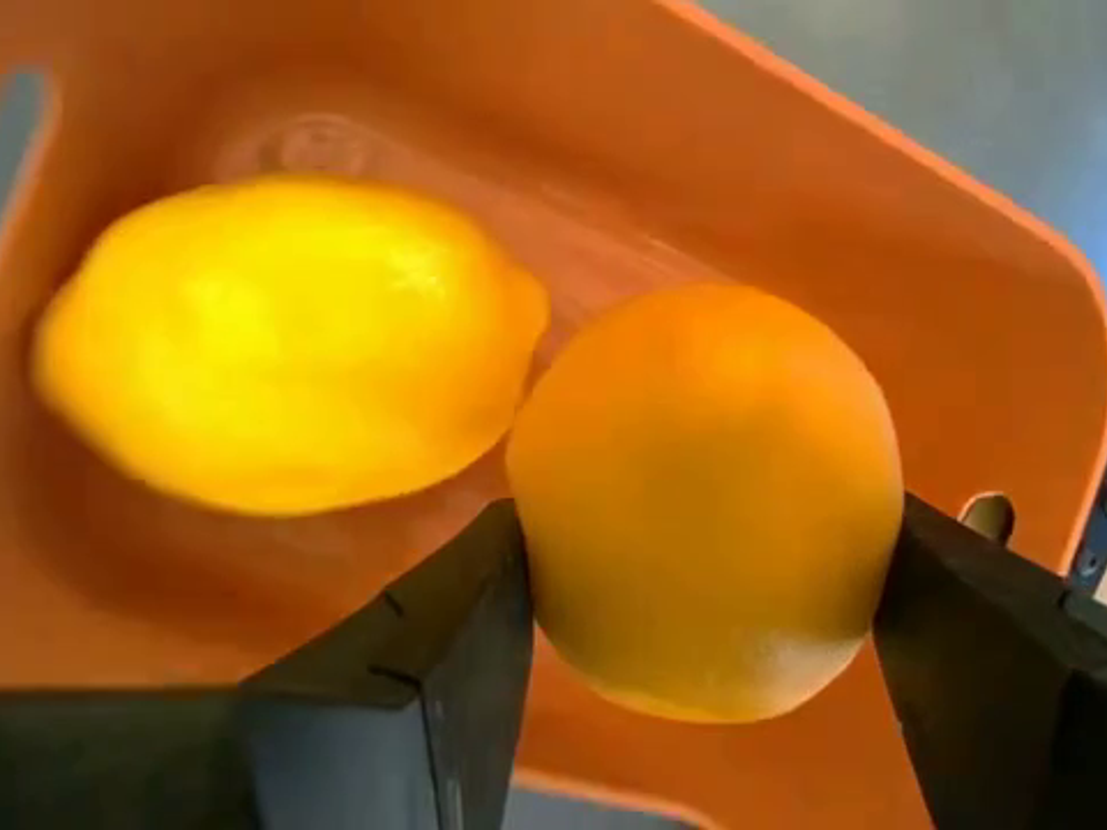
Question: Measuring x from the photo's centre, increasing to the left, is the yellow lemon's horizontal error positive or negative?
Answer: positive

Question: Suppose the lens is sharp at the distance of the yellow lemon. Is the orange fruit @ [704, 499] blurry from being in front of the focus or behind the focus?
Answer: in front of the focus

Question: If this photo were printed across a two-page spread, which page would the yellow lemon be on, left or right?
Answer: left

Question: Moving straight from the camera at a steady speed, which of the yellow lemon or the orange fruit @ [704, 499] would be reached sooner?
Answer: the orange fruit

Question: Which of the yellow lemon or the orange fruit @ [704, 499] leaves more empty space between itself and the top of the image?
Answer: the orange fruit

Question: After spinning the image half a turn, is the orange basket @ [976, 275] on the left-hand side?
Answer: yes

